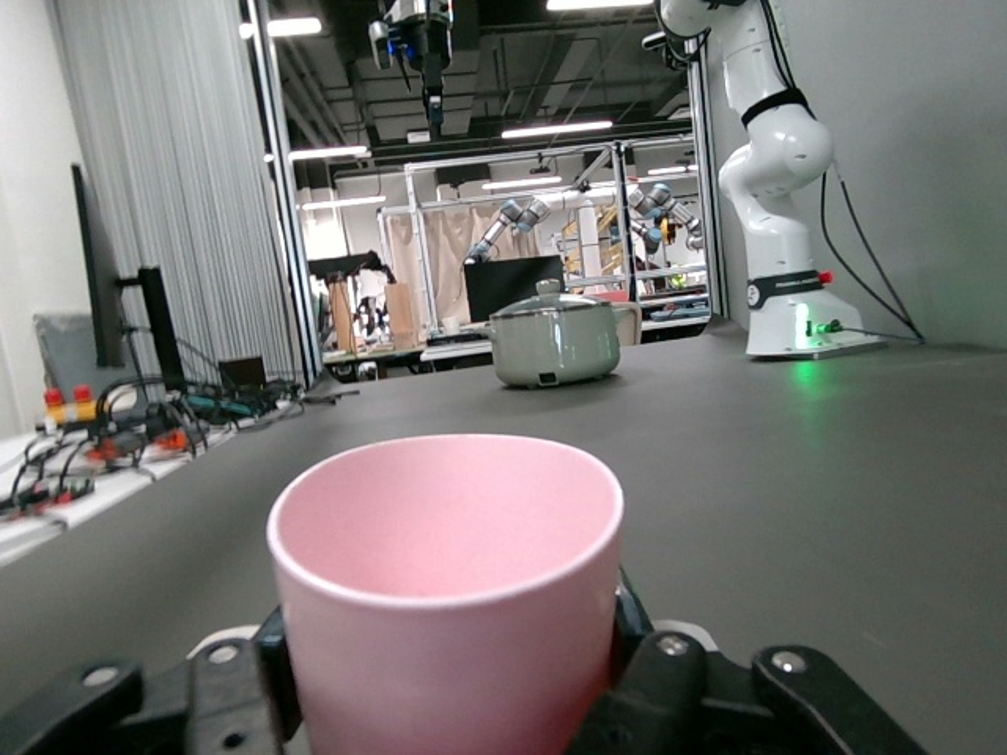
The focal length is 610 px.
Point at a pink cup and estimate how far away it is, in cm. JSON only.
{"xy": [449, 562], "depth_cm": 15.6}
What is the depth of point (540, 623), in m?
0.096
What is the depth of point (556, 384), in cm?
111.9
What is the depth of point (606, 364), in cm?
112.1
